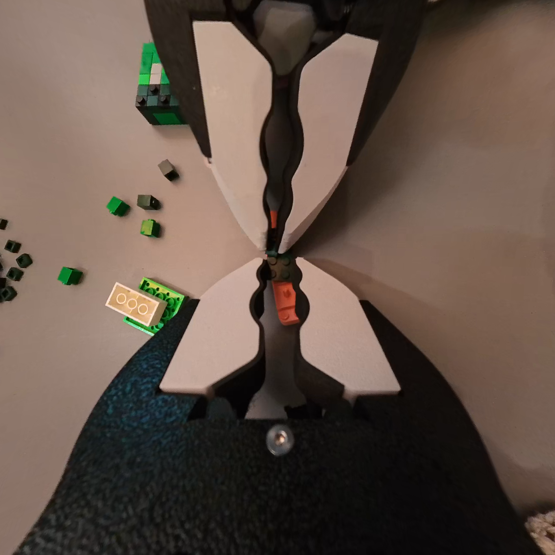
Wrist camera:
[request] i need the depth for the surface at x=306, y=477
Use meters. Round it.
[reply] 0.04 m
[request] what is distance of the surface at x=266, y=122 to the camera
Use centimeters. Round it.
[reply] 10 cm
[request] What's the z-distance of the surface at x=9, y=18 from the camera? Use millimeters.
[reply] 198 mm
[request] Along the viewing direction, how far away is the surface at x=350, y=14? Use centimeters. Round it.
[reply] 8 cm
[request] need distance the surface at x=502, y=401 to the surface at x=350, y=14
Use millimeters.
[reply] 196 mm
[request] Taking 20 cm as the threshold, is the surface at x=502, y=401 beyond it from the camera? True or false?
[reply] false
